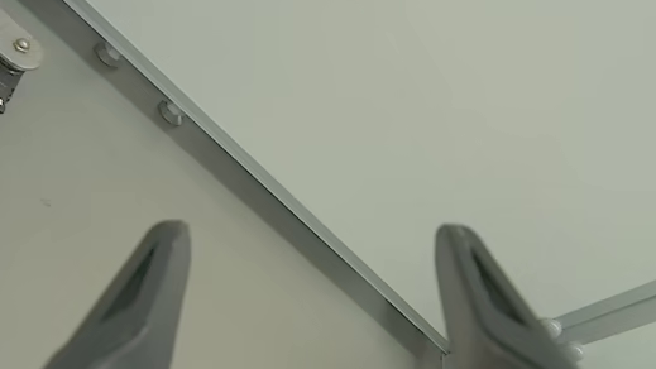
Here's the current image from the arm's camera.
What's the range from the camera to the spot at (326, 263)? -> The distance between the camera and the spot at (326, 263) comes out to 90.1 centimetres.
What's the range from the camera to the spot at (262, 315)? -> The distance between the camera and the spot at (262, 315) comes out to 73.3 centimetres.
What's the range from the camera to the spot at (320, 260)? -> The distance between the camera and the spot at (320, 260) comes out to 89.3 centimetres.
